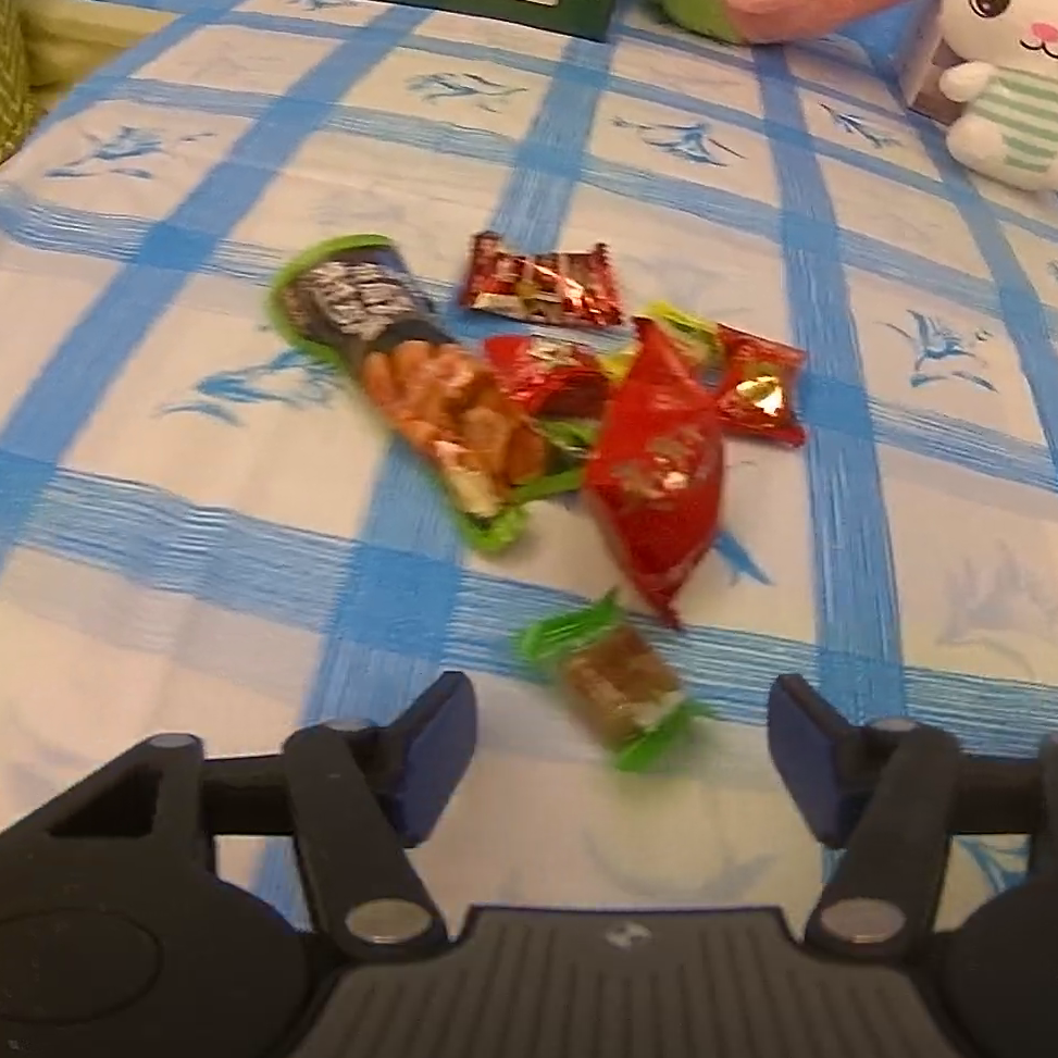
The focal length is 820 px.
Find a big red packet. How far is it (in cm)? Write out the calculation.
Location: (662, 471)
Opposite edges: (592, 449), (722, 494)
Size in the image = √((722 − 592)² + (494 − 449)²) = 138 px
True size ≈ 3.3 cm
Depth = focal length × true size ÷ size in the image = 820 × 3.3 ÷ 138 = 19.6 cm
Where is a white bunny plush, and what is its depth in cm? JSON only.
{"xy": [1030, 66], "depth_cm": 42.0}
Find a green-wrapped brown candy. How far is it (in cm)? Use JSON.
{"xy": [613, 681], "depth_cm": 17.5}
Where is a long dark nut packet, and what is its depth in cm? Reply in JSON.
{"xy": [415, 371], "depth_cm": 20.7}
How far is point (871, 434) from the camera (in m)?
0.275
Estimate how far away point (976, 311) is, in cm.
35.1
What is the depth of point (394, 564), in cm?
19.5
